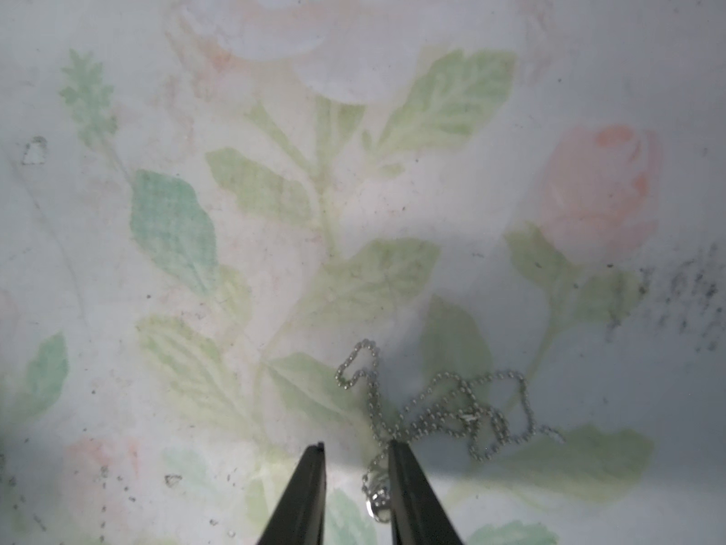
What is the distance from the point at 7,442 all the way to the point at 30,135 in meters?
0.122

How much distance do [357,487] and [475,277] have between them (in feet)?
0.292

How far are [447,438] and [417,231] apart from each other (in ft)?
0.245

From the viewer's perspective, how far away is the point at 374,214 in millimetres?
119

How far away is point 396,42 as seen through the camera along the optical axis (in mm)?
120

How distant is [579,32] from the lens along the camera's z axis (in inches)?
4.64

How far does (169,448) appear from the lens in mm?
121

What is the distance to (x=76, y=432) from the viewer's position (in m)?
0.122

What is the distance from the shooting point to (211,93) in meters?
0.121

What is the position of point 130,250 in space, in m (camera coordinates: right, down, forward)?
(-0.096, -0.008, 0.122)

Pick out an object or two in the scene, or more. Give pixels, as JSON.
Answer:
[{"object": "necklace", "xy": [466, 418]}]

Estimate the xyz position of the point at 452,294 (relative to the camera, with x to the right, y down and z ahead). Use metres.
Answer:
(0.034, 0.008, 0.118)

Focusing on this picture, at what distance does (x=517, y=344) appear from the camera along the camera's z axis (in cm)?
11.7

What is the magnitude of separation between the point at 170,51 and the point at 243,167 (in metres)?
0.053

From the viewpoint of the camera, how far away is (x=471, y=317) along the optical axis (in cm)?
11.8
